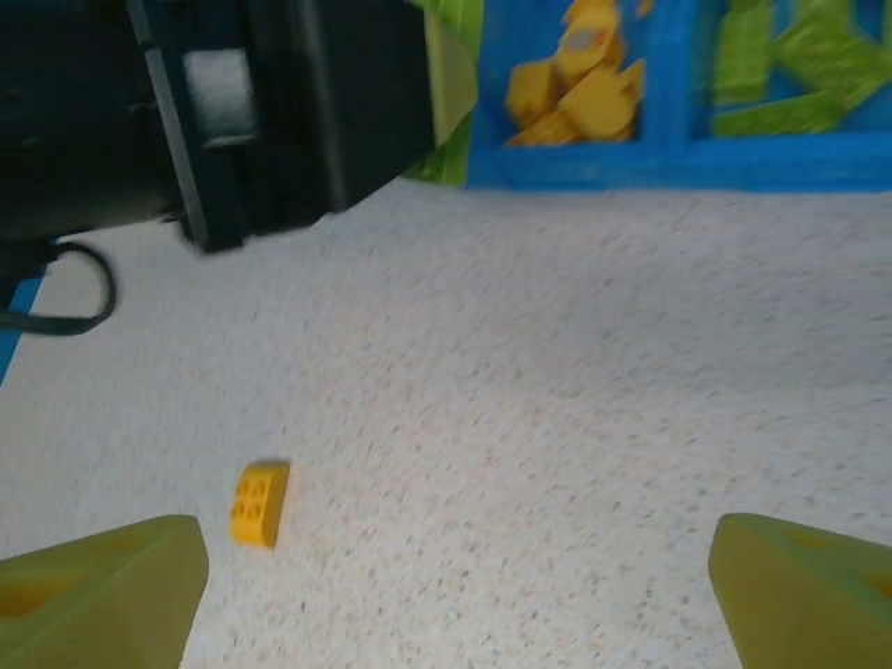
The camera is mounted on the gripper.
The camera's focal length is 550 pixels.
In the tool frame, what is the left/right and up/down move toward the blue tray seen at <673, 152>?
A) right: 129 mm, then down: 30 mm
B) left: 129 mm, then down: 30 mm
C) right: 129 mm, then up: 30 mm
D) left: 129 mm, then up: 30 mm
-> C) right: 129 mm, then up: 30 mm
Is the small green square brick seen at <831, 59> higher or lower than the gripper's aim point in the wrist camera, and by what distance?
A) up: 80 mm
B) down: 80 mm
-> A) up: 80 mm
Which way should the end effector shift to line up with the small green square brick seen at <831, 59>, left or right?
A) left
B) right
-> B) right
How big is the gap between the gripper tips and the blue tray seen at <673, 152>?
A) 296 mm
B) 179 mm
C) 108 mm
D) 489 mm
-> A) 296 mm
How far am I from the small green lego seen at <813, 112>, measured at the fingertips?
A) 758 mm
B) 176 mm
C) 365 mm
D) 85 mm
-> C) 365 mm
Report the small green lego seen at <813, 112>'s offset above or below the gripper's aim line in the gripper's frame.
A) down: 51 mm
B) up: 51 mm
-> B) up: 51 mm
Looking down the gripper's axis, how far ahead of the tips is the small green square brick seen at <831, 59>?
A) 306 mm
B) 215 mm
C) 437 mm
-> A) 306 mm
